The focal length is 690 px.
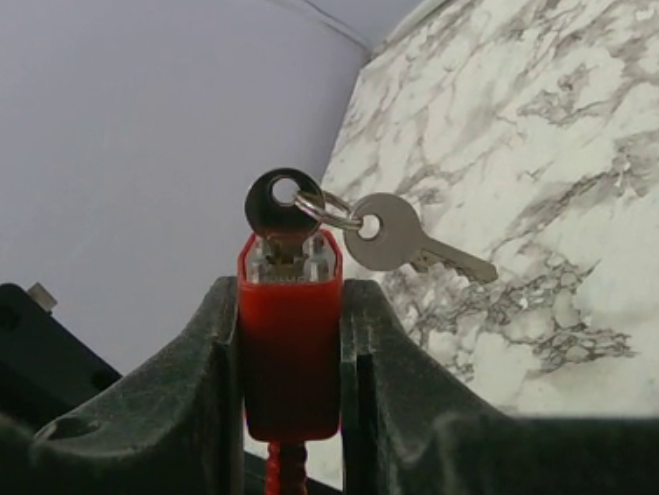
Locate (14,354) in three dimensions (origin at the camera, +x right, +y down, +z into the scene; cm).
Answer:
(-8.1, 2.7, 17.8)

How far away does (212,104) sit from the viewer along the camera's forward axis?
2.730ft

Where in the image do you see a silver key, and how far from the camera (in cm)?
(282, 203), 12.6 cm

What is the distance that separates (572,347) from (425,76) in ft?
1.251

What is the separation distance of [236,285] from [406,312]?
1.311 ft

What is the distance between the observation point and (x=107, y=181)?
78.5 cm

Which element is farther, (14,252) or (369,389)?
(14,252)

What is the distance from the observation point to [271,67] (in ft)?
2.823

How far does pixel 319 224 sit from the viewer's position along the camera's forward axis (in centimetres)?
12.6

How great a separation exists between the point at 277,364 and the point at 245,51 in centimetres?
80.2

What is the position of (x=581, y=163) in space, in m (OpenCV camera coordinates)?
(0.145, -0.049, 0.394)

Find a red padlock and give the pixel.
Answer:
(291,345)

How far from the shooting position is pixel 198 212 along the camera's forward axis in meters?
0.821

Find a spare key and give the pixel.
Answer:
[408,238]

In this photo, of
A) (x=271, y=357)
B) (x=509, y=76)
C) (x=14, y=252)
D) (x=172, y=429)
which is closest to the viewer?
(x=172, y=429)

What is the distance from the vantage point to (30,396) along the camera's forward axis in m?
0.175

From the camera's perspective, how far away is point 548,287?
0.382m

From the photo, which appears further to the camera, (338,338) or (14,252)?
(14,252)

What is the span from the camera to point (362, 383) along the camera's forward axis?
0.292 feet

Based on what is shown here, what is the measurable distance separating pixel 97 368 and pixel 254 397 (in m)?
0.117
